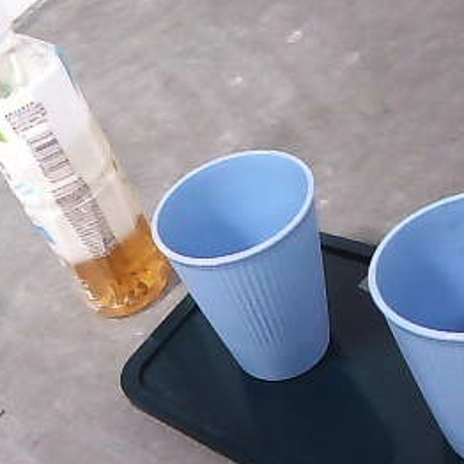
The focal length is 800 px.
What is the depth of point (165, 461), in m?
0.439
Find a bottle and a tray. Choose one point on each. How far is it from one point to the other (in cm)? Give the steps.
Bottle: pixel (25, 107), depth ≈ 41.1 cm
Tray: pixel (344, 434), depth ≈ 40.4 cm
Difference in the image plane ≈ 23.4 cm
Depth difference = 41.1 − 40.4 = 0.7 cm
Distance = √(difference in the image plane² + depth difference²) = √(23.4² + 0.7²) = 23.4 cm
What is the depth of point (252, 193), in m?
0.418
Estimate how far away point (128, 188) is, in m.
0.488
